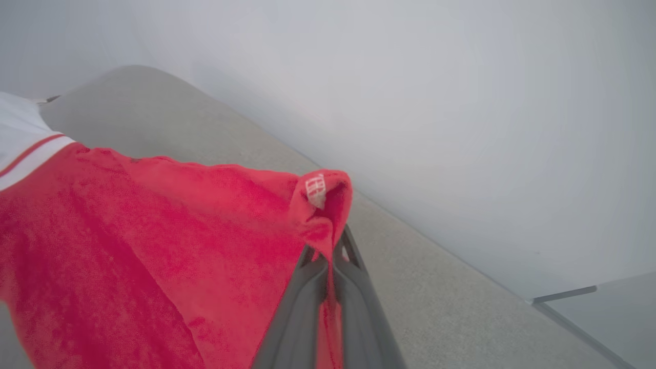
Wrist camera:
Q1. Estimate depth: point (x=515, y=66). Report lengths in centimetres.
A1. 27.1 centimetres

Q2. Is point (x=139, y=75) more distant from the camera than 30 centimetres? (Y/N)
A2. Y

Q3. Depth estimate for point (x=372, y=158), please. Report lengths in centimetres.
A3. 50.9 centimetres

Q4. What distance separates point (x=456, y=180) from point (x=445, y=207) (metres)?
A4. 0.079 metres

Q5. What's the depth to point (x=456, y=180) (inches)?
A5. 17.1 inches

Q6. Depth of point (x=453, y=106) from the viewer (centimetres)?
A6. 34.7 centimetres

